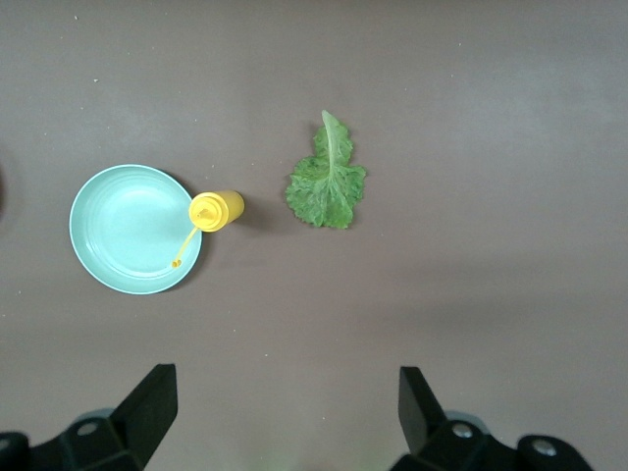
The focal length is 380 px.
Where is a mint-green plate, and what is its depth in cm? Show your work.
Pixel: (131, 225)
Edge pixels: (116, 166), (152, 292)
Size in the image = √((152 − 116)² + (292 − 166)²) = 131 px
Real size ≈ 19.8 cm
Distance from the camera = focal length × real size / size in the image = 380 × 19.8 / 131 = 57.4 cm
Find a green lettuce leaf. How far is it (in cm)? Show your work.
Pixel: (324, 191)
Edge pixels: (309, 221), (350, 140)
Size in the image = √((350 − 309)² + (221 − 140)²) = 91 px
Real size ≈ 13.8 cm
Distance from the camera = focal length × real size / size in the image = 380 × 13.8 / 91 = 57.6 cm
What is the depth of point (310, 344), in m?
0.632
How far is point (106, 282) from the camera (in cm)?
58.3
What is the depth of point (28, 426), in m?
0.644
